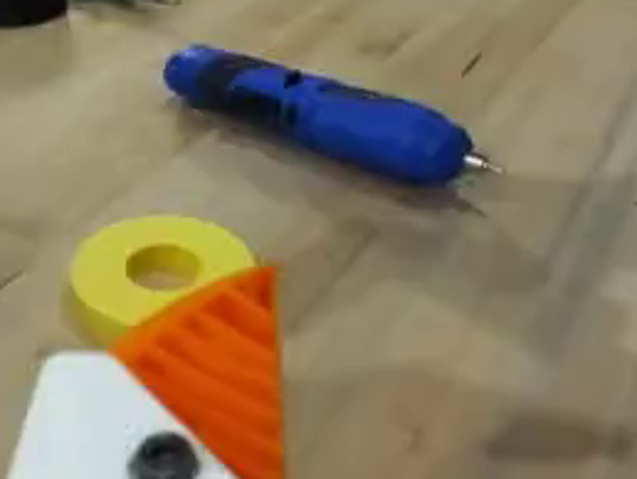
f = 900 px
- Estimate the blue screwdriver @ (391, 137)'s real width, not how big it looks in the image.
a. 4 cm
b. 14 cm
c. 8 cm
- a
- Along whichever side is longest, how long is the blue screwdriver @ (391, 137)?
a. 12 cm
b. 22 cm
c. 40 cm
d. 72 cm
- b
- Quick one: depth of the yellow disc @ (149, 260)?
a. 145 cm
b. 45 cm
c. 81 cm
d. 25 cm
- b
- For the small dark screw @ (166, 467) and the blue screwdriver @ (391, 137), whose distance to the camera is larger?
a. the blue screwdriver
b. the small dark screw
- a
